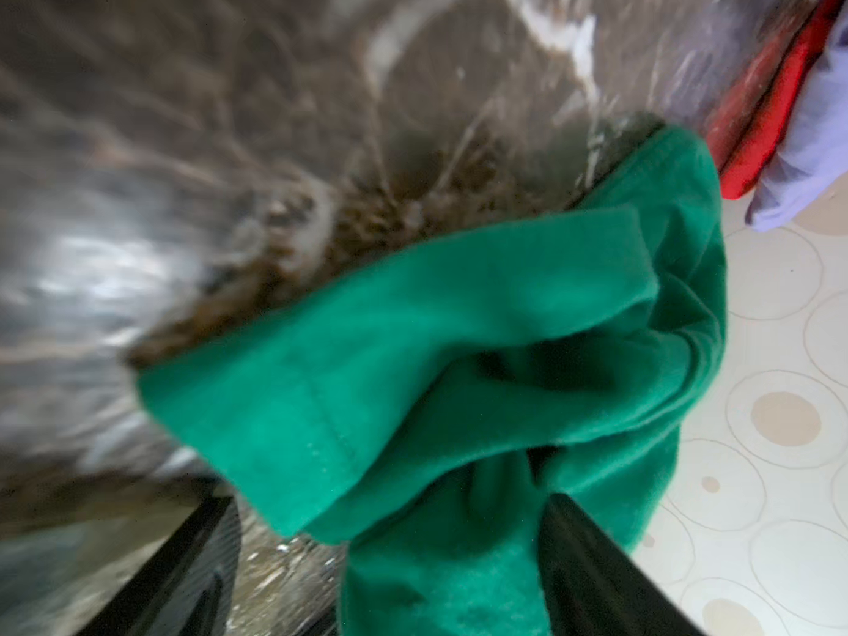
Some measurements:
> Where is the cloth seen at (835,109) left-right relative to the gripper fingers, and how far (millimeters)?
right 271mm
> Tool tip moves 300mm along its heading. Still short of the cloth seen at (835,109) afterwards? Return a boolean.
false
